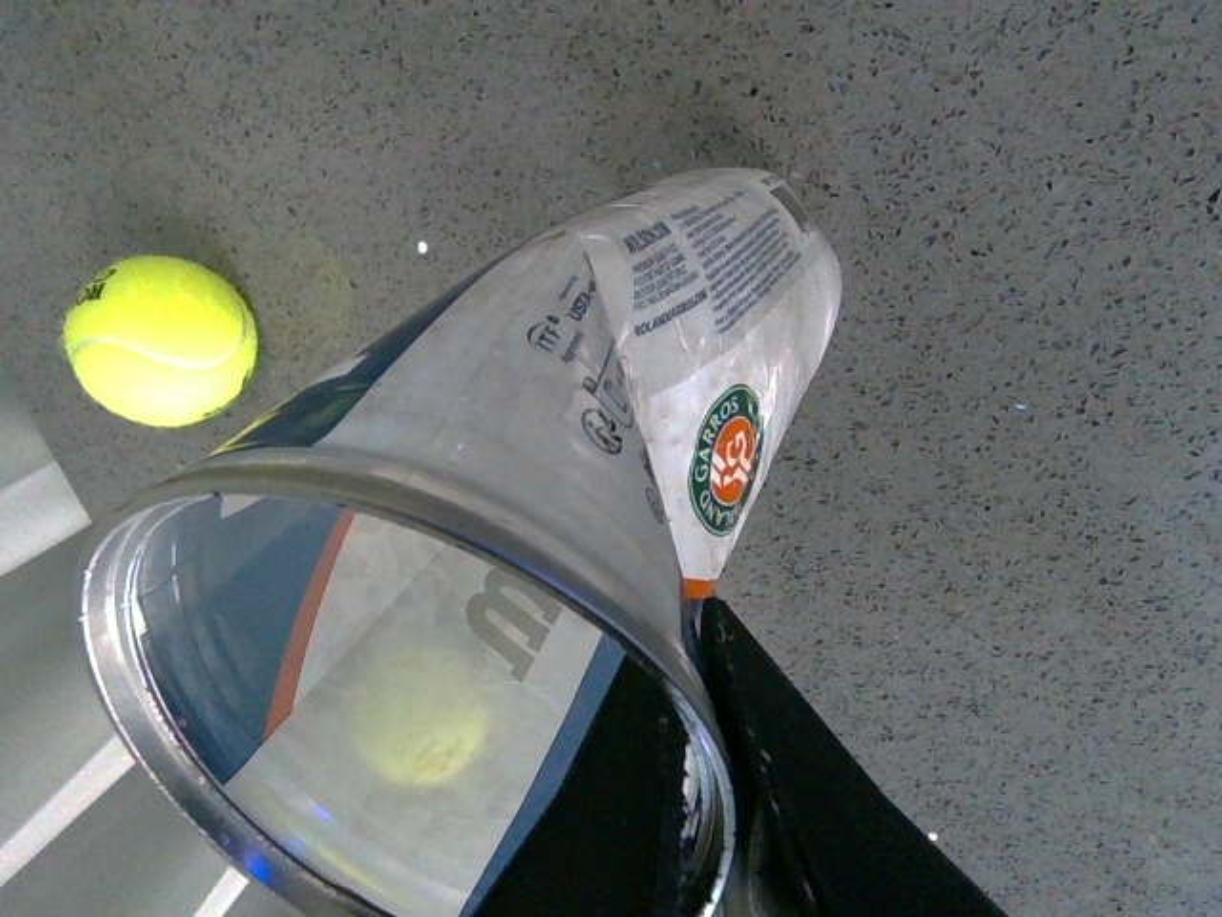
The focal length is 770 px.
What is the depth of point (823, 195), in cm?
23.1
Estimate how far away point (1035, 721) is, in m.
0.287
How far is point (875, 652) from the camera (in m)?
0.298
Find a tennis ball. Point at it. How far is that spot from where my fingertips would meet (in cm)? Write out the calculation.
Where the fingertips would meet: pixel (676, 630), depth ≈ 10.2 cm
Tennis ball: pixel (159, 335), depth ≈ 28.5 cm
Ahead = object depth − fingertip depth = 28.5 − 10.2 = 18.3 cm
Right of the fingertips ≈ -17.8 cm
Down from the fingertips ≈ -7.2 cm
Straight-line distance = √(ahead² + right² + down²) = √(18.3² + (-17.8)² + (-7.2)²) = 26.5 cm
